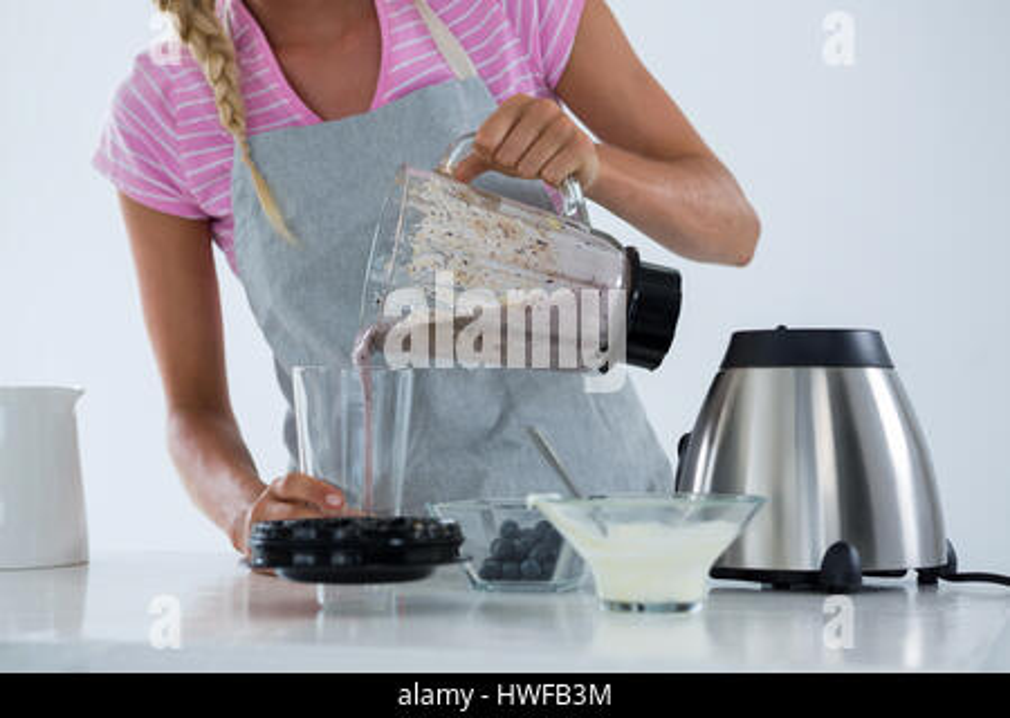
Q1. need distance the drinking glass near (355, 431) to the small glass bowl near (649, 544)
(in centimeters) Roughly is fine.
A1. They're about 23cm apart.

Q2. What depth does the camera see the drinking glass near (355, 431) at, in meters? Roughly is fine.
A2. It's about 1.26m away.

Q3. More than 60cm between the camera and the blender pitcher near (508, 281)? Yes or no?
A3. Yes

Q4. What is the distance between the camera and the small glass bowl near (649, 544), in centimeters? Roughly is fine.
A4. Somewhere near 114cm.

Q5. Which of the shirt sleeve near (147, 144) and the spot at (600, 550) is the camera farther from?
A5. That would be the shirt sleeve near (147, 144).

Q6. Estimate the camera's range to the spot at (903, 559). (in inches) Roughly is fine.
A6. Estimated at 52in.

